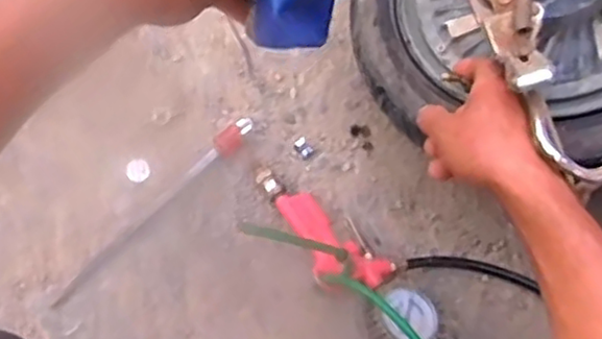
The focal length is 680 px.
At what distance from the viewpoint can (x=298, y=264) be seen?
0.691m

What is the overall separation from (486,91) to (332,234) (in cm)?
22.8

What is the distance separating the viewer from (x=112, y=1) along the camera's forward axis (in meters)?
0.379

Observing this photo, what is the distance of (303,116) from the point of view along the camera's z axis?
2.479 feet

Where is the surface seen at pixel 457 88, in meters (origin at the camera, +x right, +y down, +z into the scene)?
(0.144, -0.076, 0.646)

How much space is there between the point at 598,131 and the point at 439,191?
0.194 metres

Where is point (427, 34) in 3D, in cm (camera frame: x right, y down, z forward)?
(12.3, -13.2, 67.8)

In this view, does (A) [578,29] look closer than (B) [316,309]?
Yes

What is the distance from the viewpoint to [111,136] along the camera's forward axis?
710mm

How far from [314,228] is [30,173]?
303mm

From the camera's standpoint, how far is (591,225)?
478mm

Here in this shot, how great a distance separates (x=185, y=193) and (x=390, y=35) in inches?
10.37

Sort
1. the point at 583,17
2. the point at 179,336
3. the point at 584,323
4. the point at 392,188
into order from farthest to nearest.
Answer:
the point at 392,188 → the point at 179,336 → the point at 583,17 → the point at 584,323

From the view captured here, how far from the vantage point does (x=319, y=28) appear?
0.458 metres

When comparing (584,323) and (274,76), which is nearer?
(584,323)

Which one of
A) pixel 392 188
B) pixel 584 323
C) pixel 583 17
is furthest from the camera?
pixel 392 188

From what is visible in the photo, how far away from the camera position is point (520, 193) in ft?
1.652

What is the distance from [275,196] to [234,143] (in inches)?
2.78

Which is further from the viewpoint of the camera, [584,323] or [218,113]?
[218,113]

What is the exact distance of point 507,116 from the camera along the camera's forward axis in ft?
1.771

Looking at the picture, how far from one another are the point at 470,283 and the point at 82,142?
43.3 cm

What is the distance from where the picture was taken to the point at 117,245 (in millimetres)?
691

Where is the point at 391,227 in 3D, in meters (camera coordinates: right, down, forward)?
(0.095, 0.062, 0.733)
